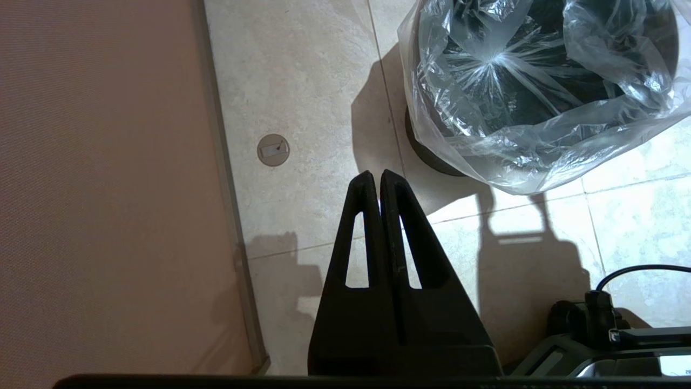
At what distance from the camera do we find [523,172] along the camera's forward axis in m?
0.316

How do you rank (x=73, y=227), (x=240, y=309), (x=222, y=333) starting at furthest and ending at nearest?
1. (x=240, y=309)
2. (x=222, y=333)
3. (x=73, y=227)

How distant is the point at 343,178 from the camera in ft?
2.051

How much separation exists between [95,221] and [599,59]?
47.6cm

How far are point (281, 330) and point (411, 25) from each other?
0.511m

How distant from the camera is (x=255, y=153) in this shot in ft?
2.058

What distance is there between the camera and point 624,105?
32.1 cm

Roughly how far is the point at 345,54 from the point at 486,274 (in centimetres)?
46.5

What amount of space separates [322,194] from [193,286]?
0.271 m

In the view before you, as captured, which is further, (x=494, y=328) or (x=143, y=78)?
(x=494, y=328)

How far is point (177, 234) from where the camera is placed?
1.318ft

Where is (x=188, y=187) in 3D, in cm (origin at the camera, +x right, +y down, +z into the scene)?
(-20.4, -1.8, 45.2)

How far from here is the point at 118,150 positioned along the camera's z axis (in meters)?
0.318

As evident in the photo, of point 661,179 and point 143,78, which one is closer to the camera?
point 143,78

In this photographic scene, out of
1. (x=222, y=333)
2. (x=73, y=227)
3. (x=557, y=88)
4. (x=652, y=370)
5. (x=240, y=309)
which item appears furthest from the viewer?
(x=240, y=309)

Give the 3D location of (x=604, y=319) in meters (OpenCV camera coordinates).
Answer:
(0.290, 0.133, 0.393)

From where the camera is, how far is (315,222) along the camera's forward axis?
62.0 centimetres

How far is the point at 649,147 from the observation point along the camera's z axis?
61.6 centimetres

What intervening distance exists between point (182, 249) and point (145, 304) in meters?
0.093

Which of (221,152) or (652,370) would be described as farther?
(221,152)

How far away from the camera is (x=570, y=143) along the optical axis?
0.316 meters

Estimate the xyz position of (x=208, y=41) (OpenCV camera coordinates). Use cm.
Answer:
(-24.6, -28.5, 62.4)

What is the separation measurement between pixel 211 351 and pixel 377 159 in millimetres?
392
